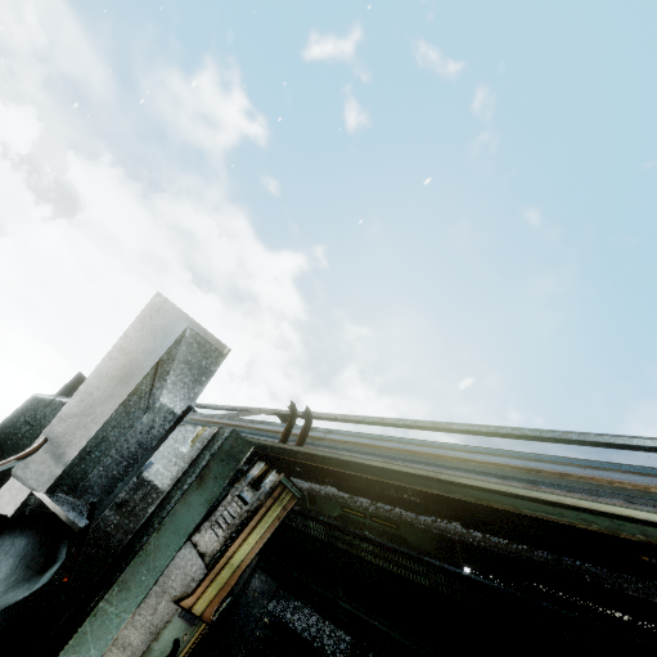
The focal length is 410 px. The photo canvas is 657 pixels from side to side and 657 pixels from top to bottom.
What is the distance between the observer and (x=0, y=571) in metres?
1.29

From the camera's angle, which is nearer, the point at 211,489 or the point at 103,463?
the point at 211,489

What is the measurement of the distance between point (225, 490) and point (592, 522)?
37.9 feet

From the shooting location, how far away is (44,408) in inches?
232

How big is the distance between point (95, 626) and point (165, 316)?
1.24 metres

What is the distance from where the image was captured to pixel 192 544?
184cm

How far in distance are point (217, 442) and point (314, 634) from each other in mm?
10689

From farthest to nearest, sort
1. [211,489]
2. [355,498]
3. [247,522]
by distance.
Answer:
[355,498], [211,489], [247,522]

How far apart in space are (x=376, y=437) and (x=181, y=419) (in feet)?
3.26

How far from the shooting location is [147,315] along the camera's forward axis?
1.31m

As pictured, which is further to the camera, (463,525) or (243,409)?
(463,525)

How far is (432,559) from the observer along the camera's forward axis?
6397mm

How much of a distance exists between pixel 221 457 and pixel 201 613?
62 cm

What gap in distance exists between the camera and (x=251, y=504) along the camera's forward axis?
5.93 ft

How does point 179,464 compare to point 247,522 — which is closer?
point 247,522

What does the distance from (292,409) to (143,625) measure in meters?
1.07

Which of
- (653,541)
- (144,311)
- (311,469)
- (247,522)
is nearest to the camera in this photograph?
(653,541)

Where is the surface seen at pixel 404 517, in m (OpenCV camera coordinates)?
(1.20, 3.03, 6.55)

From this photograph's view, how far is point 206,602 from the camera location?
163cm

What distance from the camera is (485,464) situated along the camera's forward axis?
1.50 metres

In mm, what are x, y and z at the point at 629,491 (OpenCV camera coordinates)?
(816, 447, 1133)

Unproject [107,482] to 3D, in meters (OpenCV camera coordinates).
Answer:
(-1.15, 0.81, 2.09)

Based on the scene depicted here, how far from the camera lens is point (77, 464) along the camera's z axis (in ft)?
4.95
